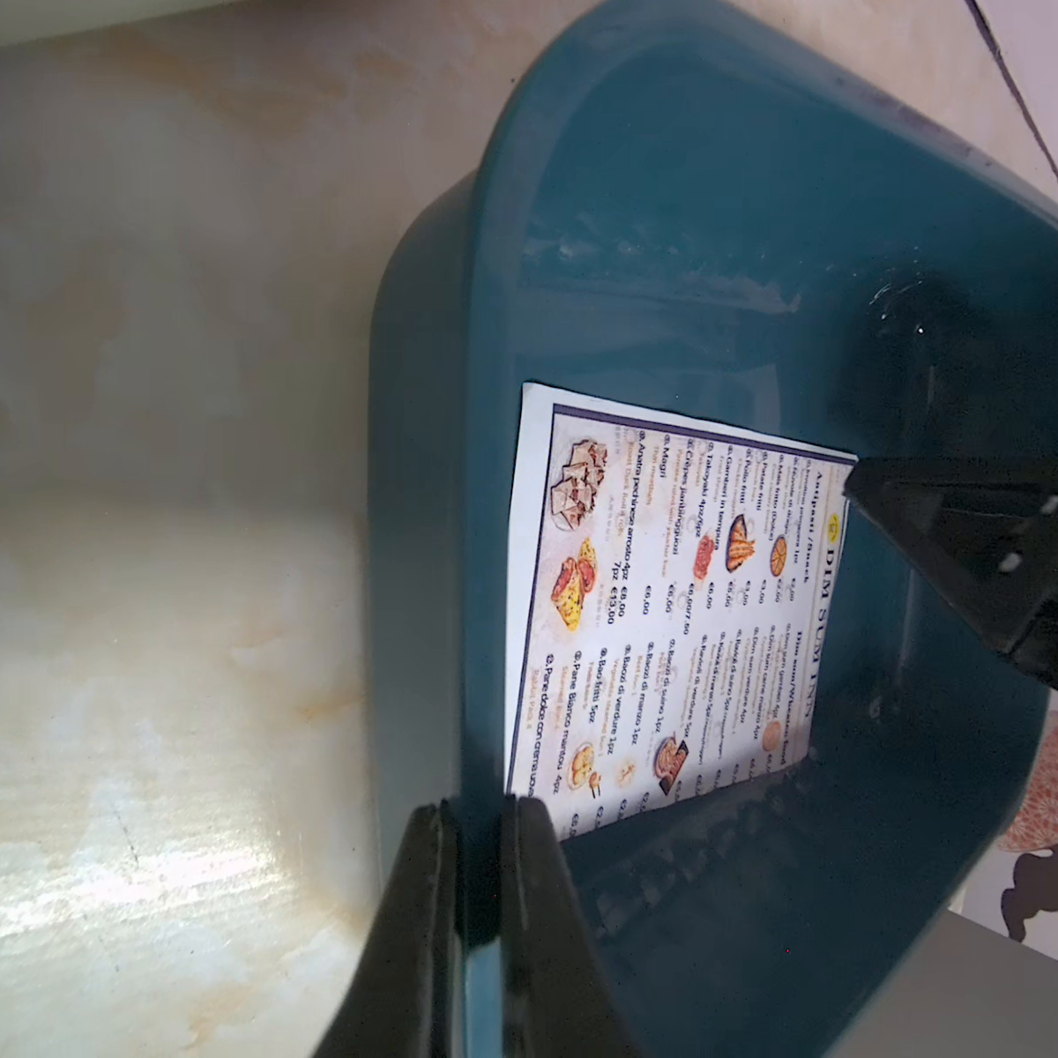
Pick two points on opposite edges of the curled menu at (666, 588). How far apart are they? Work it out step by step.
True size ≈ 13.3 cm
Opposite edges: (636, 813), (690, 418)
Apparent size = sqrt((690 - 636)^2 + (813 - 418)^2) = 399 px
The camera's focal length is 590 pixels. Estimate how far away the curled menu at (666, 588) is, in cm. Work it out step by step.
Depth = focal length * true size / apparent size = 590 * 13.3 / 399 = 19.7 cm
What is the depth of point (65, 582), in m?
0.11
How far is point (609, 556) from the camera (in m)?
0.19
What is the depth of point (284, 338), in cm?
12.9
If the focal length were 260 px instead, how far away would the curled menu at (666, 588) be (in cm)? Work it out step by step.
Depth = focal length * true size / apparent size = 260 * 13.3 / 399 = 8.7 cm
